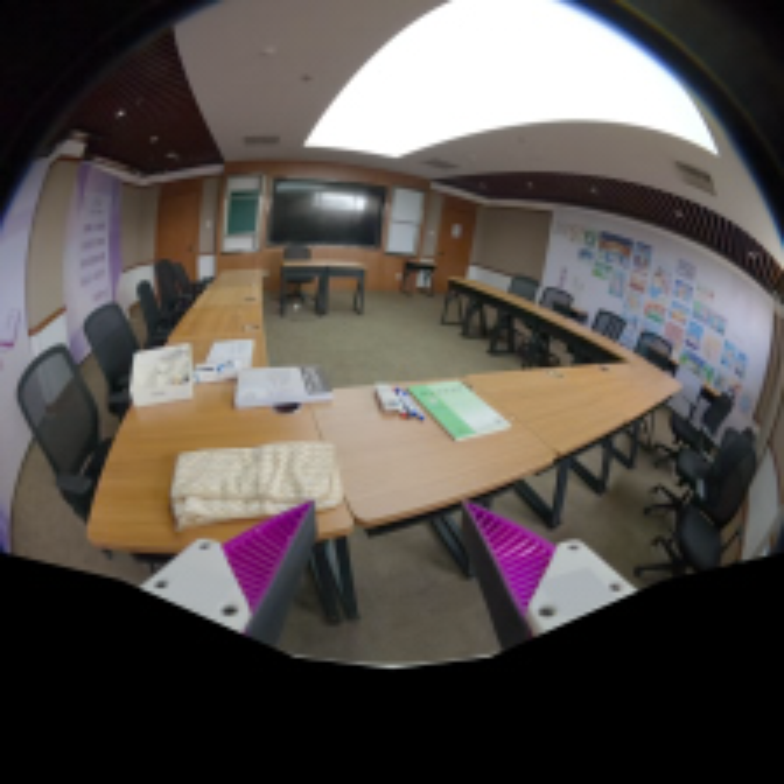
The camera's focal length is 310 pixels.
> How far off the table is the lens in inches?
The camera is 18.3 inches above the table.
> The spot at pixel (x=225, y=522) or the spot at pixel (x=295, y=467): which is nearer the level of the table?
The one that's lower is the spot at pixel (x=225, y=522).
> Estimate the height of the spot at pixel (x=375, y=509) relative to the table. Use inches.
Measured up from the table, the spot at pixel (x=375, y=509) is at 0.0 inches.
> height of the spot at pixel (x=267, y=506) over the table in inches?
Relative to the table, the height of the spot at pixel (x=267, y=506) is 0.7 inches.
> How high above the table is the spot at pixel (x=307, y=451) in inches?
The spot at pixel (x=307, y=451) is 1.4 inches above the table.
